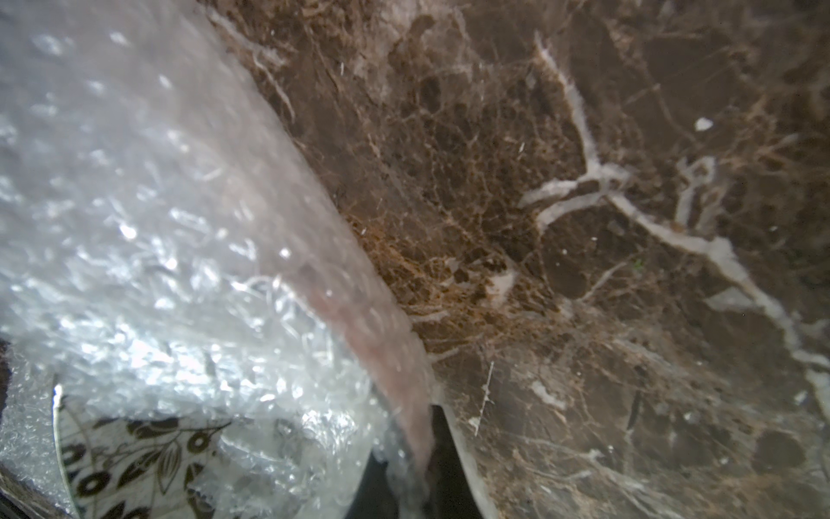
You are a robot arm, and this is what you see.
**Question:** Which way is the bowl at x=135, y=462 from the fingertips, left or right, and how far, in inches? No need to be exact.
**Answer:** 4 left

